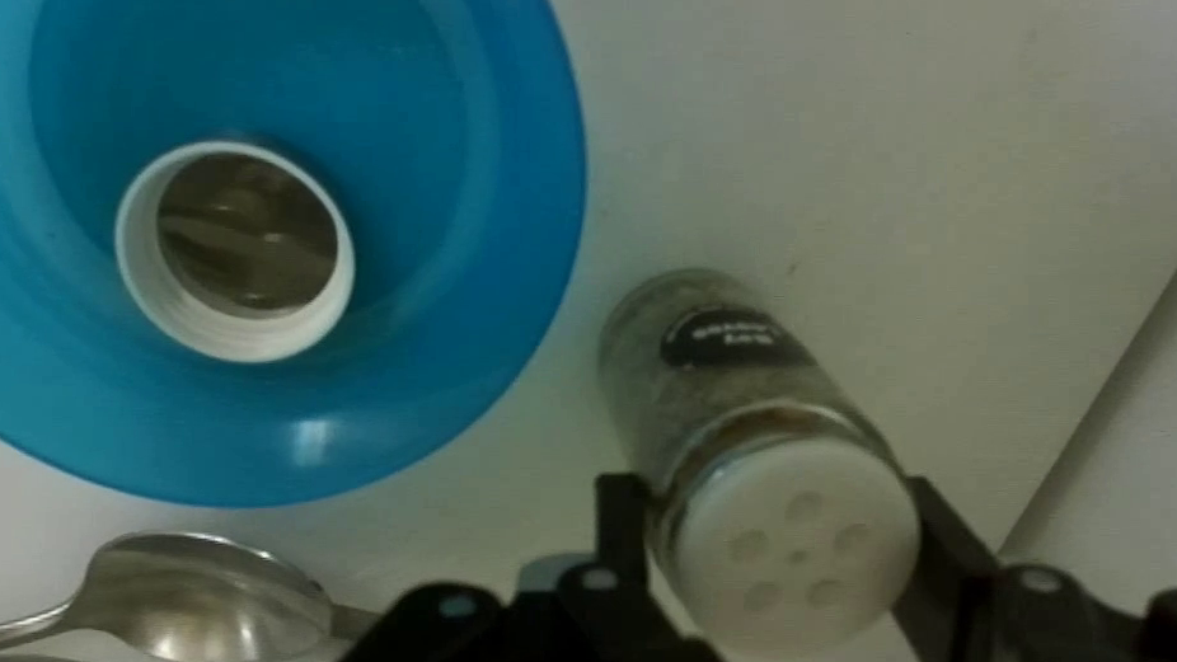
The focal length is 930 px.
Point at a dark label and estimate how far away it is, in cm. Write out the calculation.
Position in the image: (718, 337)
Endpoints: (664, 336), (791, 336)
Size in the image = 791 - 664 = 127 px
True size ≈ 2.5 cm
Depth = focal length × true size / size in the image = 930 × 2.5 / 127 = 18.3 cm
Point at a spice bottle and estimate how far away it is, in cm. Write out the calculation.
Position in the image: (787, 524)
Endpoints: (653, 503), (856, 409)
Size in the image = √((856 - 653)² + (503 - 409)²) = 224 px
True size ≈ 3.7 cm
Depth = focal length × true size / size in the image = 930 × 3.7 / 224 = 15.4 cm
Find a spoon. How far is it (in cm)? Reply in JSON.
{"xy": [188, 594], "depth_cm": 21.5}
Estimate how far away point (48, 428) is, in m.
0.165
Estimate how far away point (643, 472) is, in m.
0.164
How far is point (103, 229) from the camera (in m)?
0.186
